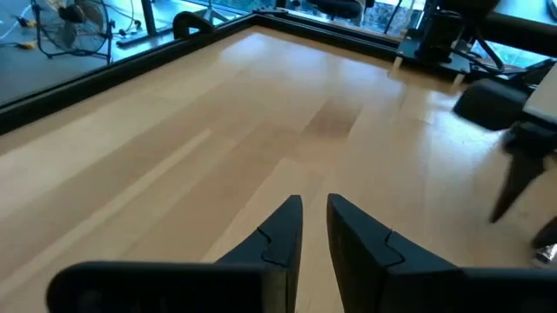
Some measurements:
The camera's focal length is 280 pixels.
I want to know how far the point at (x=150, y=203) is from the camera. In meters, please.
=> roughly 0.23 meters
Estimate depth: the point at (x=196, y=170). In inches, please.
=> roughly 10 inches
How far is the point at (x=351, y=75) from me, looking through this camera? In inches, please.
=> roughly 19 inches
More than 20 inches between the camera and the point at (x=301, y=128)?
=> no
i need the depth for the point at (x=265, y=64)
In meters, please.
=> roughly 0.46 meters
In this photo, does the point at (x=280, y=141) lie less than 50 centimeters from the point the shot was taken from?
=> yes
